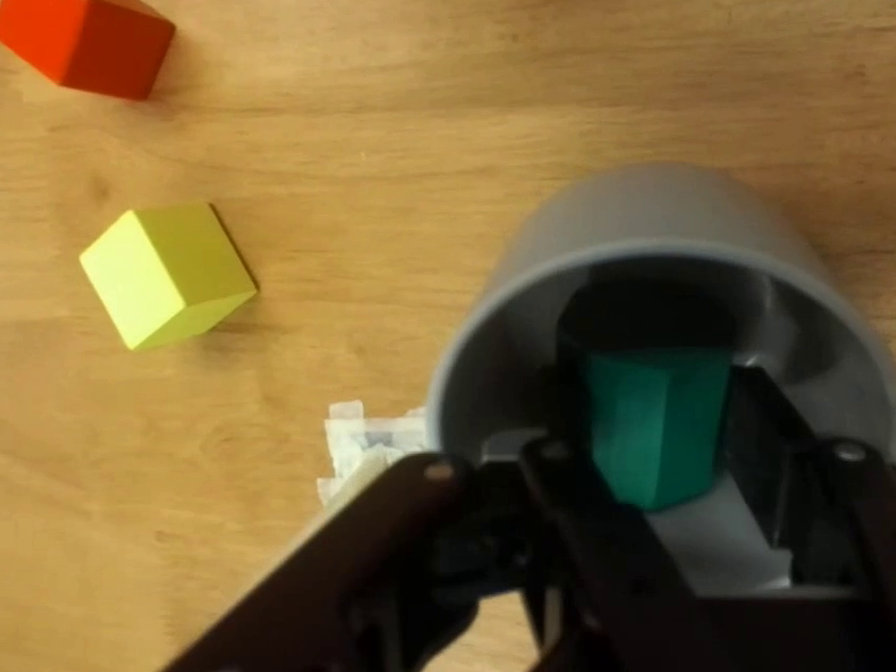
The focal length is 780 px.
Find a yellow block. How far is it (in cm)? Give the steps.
Location: (168, 278)
Endpoints: (104, 305), (229, 237)
Size in the image = sqrt((229 - 104)**2 + (305 - 237)**2) = 142 px
Real size ~ 4.2 cm
Depth = focal length * real size / size in the image = 780 * 4.2 / 142 = 23.1 cm
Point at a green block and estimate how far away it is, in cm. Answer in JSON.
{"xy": [656, 432], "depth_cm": 15.5}
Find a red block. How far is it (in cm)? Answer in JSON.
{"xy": [83, 33], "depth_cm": 22.5}
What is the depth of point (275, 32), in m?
0.24
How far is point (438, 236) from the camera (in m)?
0.23
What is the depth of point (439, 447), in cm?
15.4
